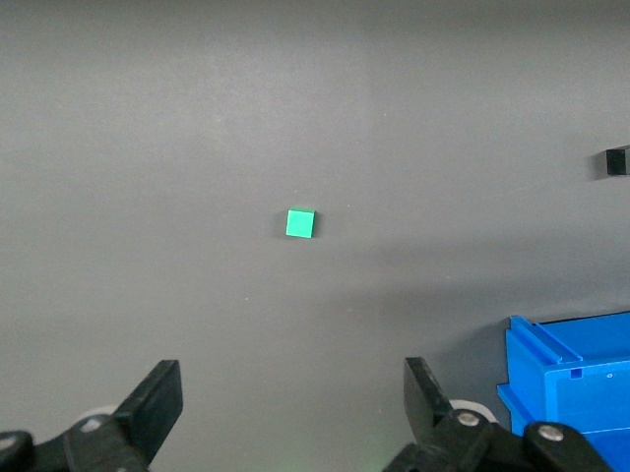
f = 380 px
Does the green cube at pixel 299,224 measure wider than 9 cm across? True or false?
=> False
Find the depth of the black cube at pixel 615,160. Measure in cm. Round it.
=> Approximately 53 cm
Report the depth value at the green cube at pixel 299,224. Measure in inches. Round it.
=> Approximately 21 in
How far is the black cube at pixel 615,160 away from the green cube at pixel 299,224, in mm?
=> Approximately 450 mm
